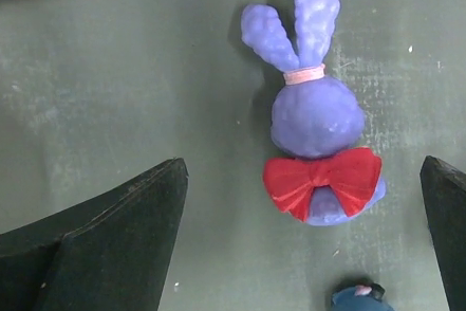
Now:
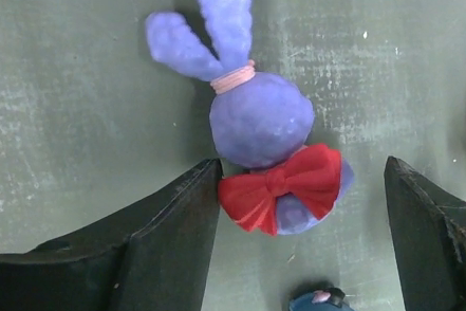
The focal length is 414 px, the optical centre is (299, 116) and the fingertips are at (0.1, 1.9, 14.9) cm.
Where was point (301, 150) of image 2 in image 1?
[349, 149]
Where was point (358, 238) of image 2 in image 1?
[398, 238]
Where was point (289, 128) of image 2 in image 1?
[343, 127]
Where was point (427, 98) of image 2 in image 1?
out of view
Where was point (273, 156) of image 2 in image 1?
[323, 149]
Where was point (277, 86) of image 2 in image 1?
[338, 88]
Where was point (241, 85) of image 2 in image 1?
[310, 81]
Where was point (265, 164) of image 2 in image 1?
[314, 155]
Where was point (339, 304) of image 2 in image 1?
[380, 298]
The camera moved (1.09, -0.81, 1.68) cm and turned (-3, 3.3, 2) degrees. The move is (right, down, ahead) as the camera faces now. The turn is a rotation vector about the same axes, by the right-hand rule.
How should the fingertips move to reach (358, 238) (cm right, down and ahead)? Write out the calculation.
In image 1: (398, 238)
Lens distortion: small
With the camera's turn undone = (398, 238) rotated by (3, -3.3, -2) degrees = (376, 210)
Shift in y = 210 - 238 = -28 px
Pixels from centre = 210 - 116 = 94 px
Depth = (focal length * move down - pixels from centre * move ahead) / shift = (414 * (-0.81) - 94 * 1.68) / (-28) = (-335.34 - 157.92) / (-28) = -493.26 / (-28) = 17.6 cm
Right of the camera = (x - centre x) * depth / focal length = (358 - 299) * 17.6 / 414 = 2.5 cm
Down from the camera = (y - centre y) * depth / focal length = (238 - 116) * 17.6 / 414 = 5.2 cm
Offset = (right, down, depth) - fingertips = (2.5, 5.2, 17.6) - (0.1, 1.9, 14.9) = (2.4, 3.3, 2.7) cm
Would the fingertips close on that exact spot? no
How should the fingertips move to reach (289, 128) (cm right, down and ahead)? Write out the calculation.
In image 1: (343, 127)
Lens distortion: small
With the camera's turn undone = (343, 127) rotated by (3, -3.3, -2) degrees = (319, 104)
Shift in x = 319 - 289 = 30 px
Pixels from centre = 319 - 299 = 20 px
Depth = (focal length * move right - pixels from centre * move ahead) / shift = (414 * 1.09 - 20 * 1.68) / 30 = (451.26 - 33.6) / 30 = 417.66 / 30 = 13.9 cm
Right of the camera = (x - centre x) * depth / focal length = (289 - 299) * 13.9 / 414 = -0.3 cm
Down from the camera = (y - centre y) * depth / focal length = (128 - 116) * 13.9 / 414 = 0.4 cm
Offset = (right, down, depth) - fingertips = (-0.3, 0.4, 13.9) - (0.1, 1.9, 14.9) = (-0.4, -1.5, -1.0) cm
Would the fingertips close on that exact spot? maybe
